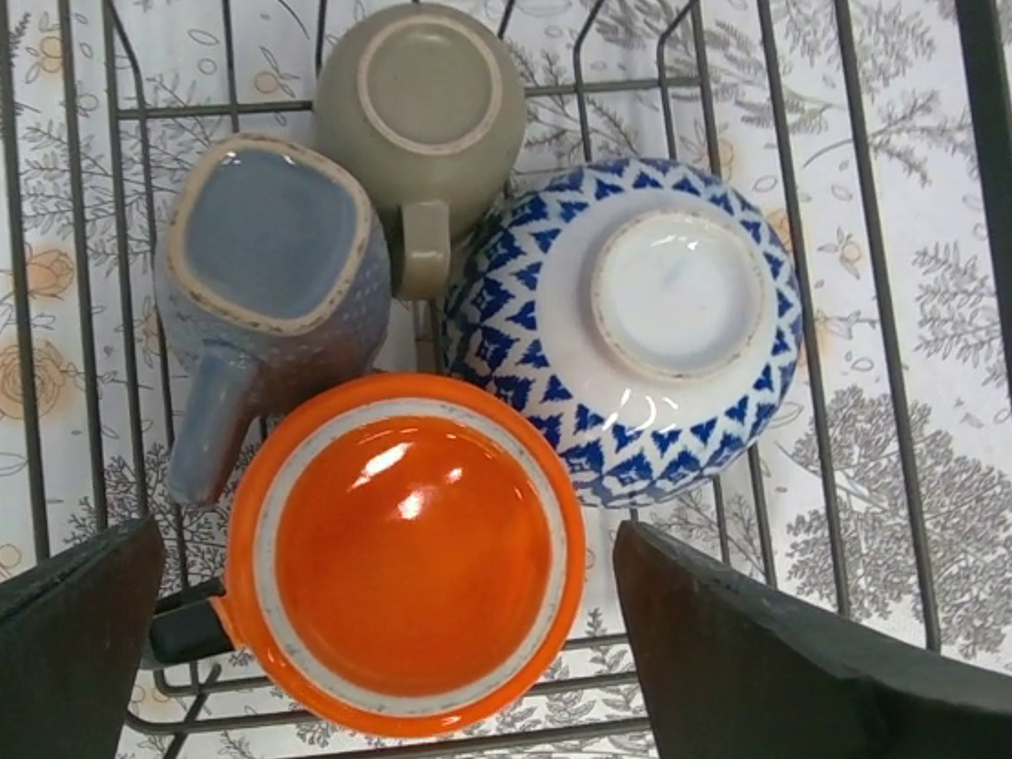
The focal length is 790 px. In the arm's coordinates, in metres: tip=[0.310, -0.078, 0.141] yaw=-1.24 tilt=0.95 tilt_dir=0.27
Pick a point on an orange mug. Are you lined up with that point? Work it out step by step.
Orange mug: pixel (396, 599)
Going straight down, the gripper lands at: (373, 532)
Gap right in the image ≈ 0.006 m
Gap up in the image ≈ -0.015 m
Image right, in the arm's axes = (cos(yaw), sin(yaw)) = (cos(-1.24), sin(-1.24)) = (0.325, -0.946)
Image up, in the arm's axes = (-sin(yaw), cos(yaw)) = (0.946, 0.325)
Move = gap right * image right + gap up * image up = 0.006 * (0.325, -0.946) + (-0.015) * (0.946, 0.325) = (-0.012, -0.011) m
Goal = tip + move = (0.310, -0.078) + (-0.012, -0.011) = (0.298, -0.089) m
Distance to move = sqrt((-0.012)^2 + (-0.011)^2) = 0.016 m
Lined up (within 0.02 m)? 0.016 < 0.02, so yes
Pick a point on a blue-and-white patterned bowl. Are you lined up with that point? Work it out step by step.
Blue-and-white patterned bowl: pixel (622, 325)
Going straight down, the gripper lands at: (373, 532)
Gap right in the image ≈ 0.068 m
Gap up in the image ≈ 0.054 m
Image right, in the arm's axes = (cos(yaw), sin(yaw)) = (cos(-1.24), sin(-1.24)) = (0.325, -0.946)
Image up, in the arm's axes = (-sin(yaw), cos(yaw)) = (0.946, 0.325)
Move = gap right * image right + gap up * image up = 0.068 * (0.325, -0.946) + 0.054 * (0.946, 0.325) = (0.073, -0.047) m
Goal = tip + move = (0.310, -0.078) + (0.073, -0.047) = (0.383, -0.125) m
Distance to move = sqrt(0.073^2 + (-0.047)^2) = 0.087 m
Lined up (within 0.02 m)? 0.087 >= 0.02, so no
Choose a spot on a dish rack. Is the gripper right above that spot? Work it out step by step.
Dish rack: pixel (681, 83)
Going straight down, the gripper lands at: (373, 532)
Gap right in the image ≈ 0.124 m
Gap up in the image ≈ 0.168 m
Image right, in the arm's axes = (cos(yaw), sin(yaw)) = (cos(-1.24), sin(-1.24)) = (0.325, -0.946)
Image up, in the arm's axes = (-sin(yaw), cos(yaw)) = (0.946, 0.325)
Move = gap right * image right + gap up * image up = 0.124 * (0.325, -0.946) + 0.168 * (0.946, 0.325) = (0.199, -0.063) m
Goal = tip + move = (0.310, -0.078) + (0.199, -0.063) = (0.509, -0.141) m
Distance to move = sqrt(0.199^2 + (-0.063)^2) = 0.209 m
Lined up (within 0.02 m)? 0.209 >= 0.02, so no
